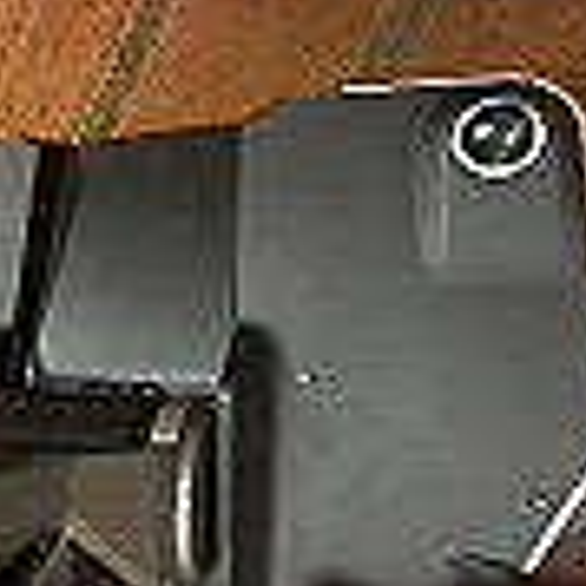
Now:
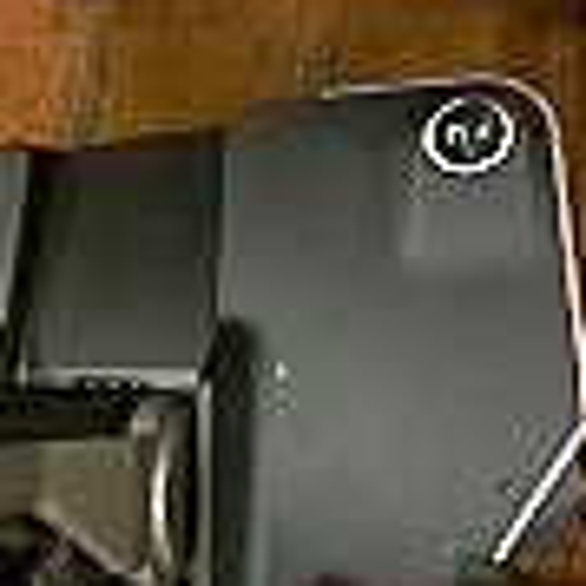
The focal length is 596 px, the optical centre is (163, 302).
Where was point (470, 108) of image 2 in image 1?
[500, 109]
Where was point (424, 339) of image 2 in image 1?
[450, 346]
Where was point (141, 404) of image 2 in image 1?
[160, 413]
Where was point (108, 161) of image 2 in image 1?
[120, 155]
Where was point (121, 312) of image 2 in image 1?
[134, 313]
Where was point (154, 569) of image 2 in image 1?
[174, 580]
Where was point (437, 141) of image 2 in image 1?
[464, 143]
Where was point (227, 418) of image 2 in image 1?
[247, 422]
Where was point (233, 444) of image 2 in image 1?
[254, 452]
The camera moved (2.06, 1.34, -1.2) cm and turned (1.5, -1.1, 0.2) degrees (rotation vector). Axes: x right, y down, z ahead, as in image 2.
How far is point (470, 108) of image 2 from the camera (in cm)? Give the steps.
Match in image 1: (500, 109)
Lens distortion: small
Corrected for the turn = (500, 109) rotated by (-1.5, 1.1, -0.2) degrees = (512, 123)
Disparity in x = 512 - 470 = 42 px
Pixels from centre = 512 - 163 = 349 px
Depth = (focal length · move right - pixels from centre · move ahead) / disparity = (596 · 2.06 - 349 · (-1.2)) / 42 = (1227.76 - (-418.8)) / 42 = 1646.56 / 42 = 39.2 cm
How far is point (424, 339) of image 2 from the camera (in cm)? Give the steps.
Match in image 1: (450, 346)
Lens distortion: small
Corrected for the turn = (450, 346) rotated by (-1.5, 1.1, -0.2) degrees = (465, 361)
Disparity in x = 465 - 424 = 41 px
Pixels from centre = 465 - 163 = 302 px
Depth = (focal length · move right - pixels from centre · move ahead) / disparity = (596 · 2.06 - 302 · (-1.2)) / 41 = (1227.76 - (-362.4)) / 41 = 1590.16 / 41 = 38.8 cm
